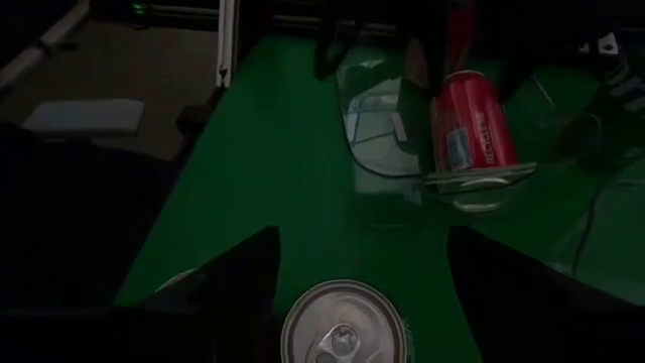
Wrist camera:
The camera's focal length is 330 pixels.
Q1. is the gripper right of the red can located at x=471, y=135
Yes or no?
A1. No.

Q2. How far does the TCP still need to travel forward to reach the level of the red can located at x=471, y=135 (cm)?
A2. Approx. 17.7 centimetres.

